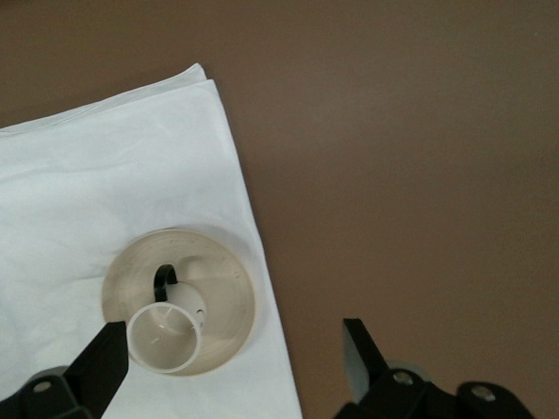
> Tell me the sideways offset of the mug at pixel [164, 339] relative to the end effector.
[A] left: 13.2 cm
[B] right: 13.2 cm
A
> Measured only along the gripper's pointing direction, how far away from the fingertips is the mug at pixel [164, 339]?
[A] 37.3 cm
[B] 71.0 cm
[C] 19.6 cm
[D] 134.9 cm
A
